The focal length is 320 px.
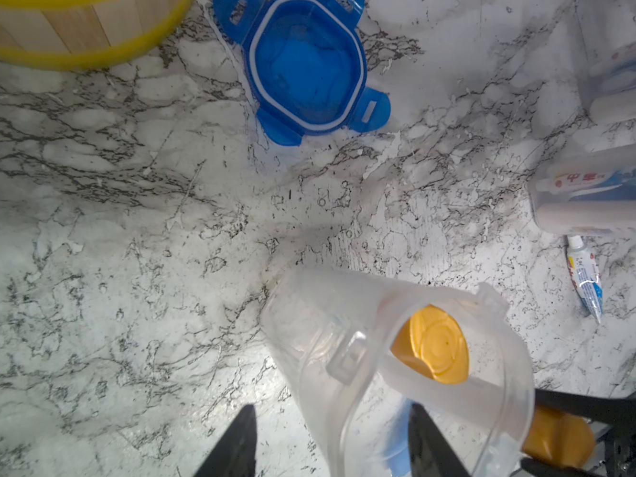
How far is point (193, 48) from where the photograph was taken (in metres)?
0.19

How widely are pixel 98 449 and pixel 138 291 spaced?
0.09m

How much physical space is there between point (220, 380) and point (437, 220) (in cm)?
19.9

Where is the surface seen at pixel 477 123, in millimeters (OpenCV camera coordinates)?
(139, -94, 276)

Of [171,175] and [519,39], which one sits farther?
[519,39]

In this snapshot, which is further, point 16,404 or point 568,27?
point 568,27

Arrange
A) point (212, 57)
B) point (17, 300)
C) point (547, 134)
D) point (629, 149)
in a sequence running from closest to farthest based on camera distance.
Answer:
point (17, 300)
point (212, 57)
point (629, 149)
point (547, 134)

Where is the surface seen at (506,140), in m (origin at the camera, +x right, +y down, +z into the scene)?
(0.174, -0.085, 0.291)

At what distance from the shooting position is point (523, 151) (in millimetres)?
300

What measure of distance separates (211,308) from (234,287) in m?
0.02

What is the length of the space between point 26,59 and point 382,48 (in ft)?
0.69

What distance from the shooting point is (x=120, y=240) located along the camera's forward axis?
18.2 centimetres

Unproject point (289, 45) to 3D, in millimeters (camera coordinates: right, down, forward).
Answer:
(-18, -117, 209)

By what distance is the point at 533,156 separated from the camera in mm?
306

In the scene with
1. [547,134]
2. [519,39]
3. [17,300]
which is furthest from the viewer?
[547,134]

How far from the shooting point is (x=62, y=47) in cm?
15.1

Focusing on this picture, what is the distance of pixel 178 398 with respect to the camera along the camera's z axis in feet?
0.65

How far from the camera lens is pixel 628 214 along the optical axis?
0.777ft

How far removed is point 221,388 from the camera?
0.21m

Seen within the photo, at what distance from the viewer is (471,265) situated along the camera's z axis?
283 mm

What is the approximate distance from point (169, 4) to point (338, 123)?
0.11 metres

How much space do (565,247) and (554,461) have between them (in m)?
0.28
